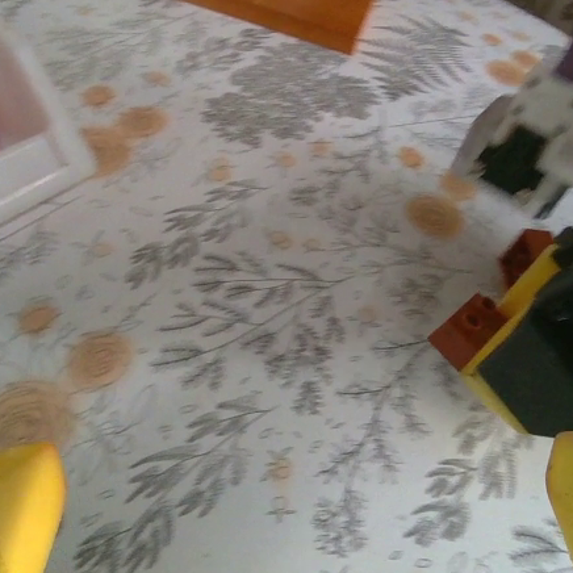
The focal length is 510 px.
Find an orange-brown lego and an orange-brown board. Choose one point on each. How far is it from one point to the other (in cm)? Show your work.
Orange-brown lego: pixel (467, 331), depth: about 24.5 cm
Orange-brown board: pixel (312, 0), depth: about 44.4 cm
Gap across the image: about 27.6 cm
Depth gap = 44.4 - 24.5 = 19.9 cm
Total distance = sqrt(gap across the image^2 + depth gap^2) = sqrt(27.6^2 + 19.9^2) = 34.0 cm
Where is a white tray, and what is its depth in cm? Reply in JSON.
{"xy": [41, 157], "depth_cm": 25.3}
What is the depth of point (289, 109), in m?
0.375
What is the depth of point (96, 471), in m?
0.211
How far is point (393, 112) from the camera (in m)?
0.395
